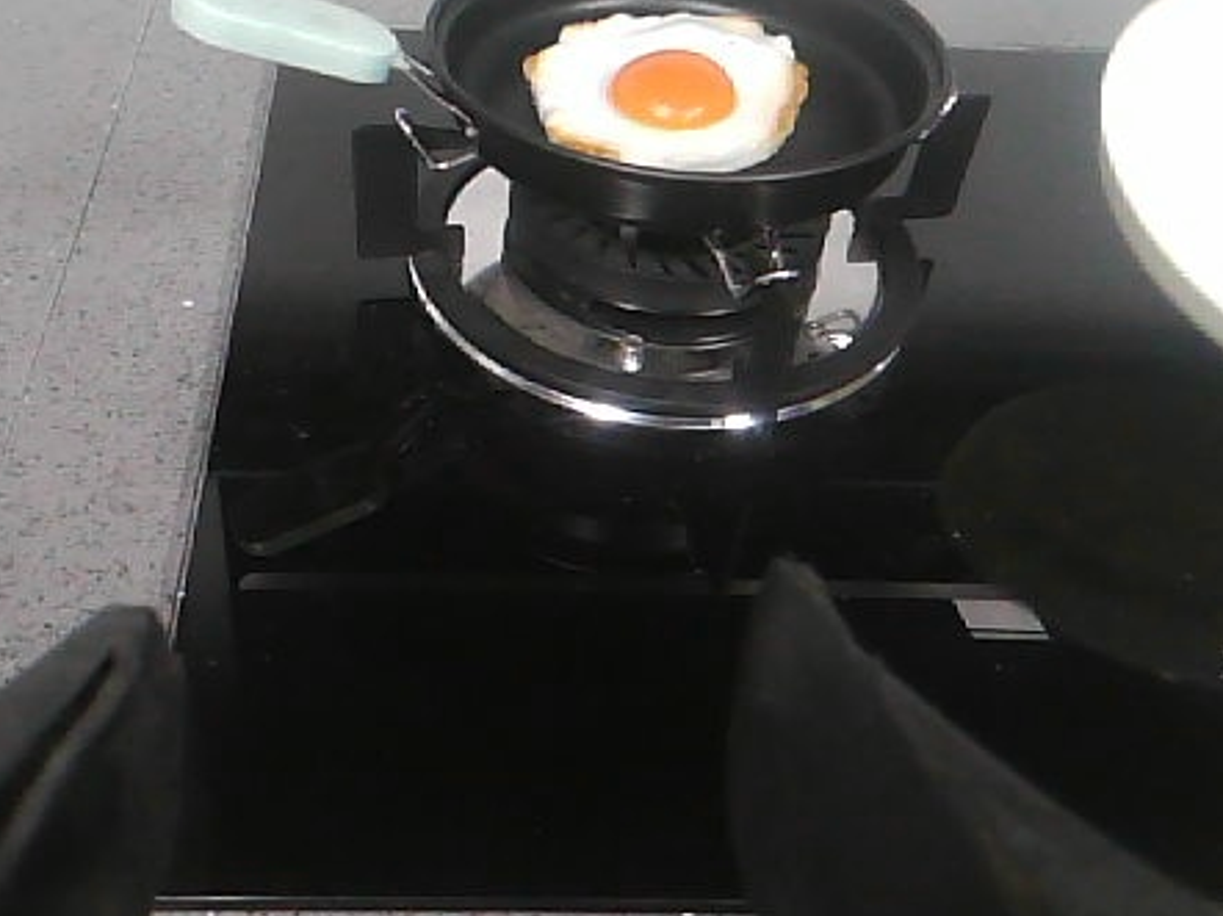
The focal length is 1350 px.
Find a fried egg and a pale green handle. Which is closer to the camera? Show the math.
Fried egg: at (643, 89), depth ~ 42.9 cm
Pale green handle: at (244, 17), depth ~ 37.4 cm
Comparison: 37.4 < 42.9
Answer: pale green handle
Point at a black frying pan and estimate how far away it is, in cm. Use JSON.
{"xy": [878, 59], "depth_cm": 45.6}
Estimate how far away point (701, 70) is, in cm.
43.5
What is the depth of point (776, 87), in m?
0.437
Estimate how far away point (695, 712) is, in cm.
34.8
